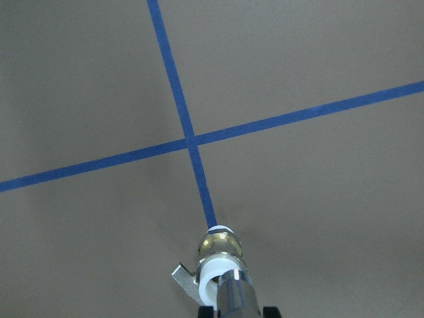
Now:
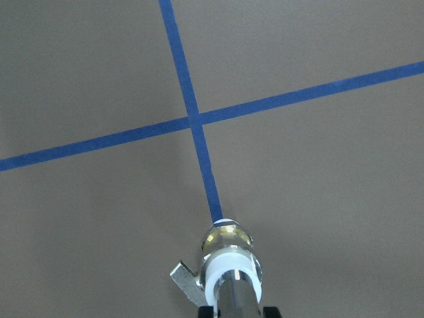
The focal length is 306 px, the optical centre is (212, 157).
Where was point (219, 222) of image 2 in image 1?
[213, 229]
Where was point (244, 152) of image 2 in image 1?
[234, 167]
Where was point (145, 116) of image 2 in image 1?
[148, 138]
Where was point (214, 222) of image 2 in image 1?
[209, 228]
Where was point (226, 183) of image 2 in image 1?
[219, 194]
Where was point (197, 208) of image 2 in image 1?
[195, 217]
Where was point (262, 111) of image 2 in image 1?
[249, 133]
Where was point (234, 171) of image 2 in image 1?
[226, 185]
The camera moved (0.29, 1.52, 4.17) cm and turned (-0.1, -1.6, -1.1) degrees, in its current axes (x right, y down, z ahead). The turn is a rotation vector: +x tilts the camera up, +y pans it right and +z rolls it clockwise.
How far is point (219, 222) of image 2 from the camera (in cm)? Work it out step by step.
In image 1: (213, 229)
Lens distortion: small
Corrected for the turn = (213, 229) rotated by (0.1, 1.6, 1.1) degrees = (220, 229)
Disparity in y = 229 − 222 = 7 px, too small to triangulate
Depth by eye ≈ 26.4 cm
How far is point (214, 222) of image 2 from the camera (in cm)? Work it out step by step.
In image 1: (209, 228)
Lens distortion: small
Corrected for the turn = (209, 228) rotated by (0.1, 1.6, 1.1) degrees = (216, 227)
Disparity in y = 227 − 222 = 5 px, too small to triangulate
Depth by eye ≈ 27.0 cm
